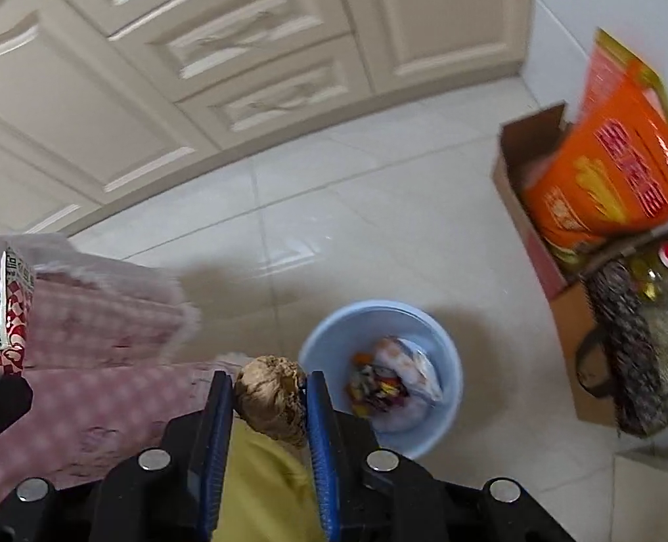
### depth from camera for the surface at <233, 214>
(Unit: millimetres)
1014 millimeters

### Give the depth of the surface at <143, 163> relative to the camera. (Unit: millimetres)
928 millimeters

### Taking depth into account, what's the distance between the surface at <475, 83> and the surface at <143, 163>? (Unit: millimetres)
883 millimeters

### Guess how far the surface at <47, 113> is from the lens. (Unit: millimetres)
654 millimeters

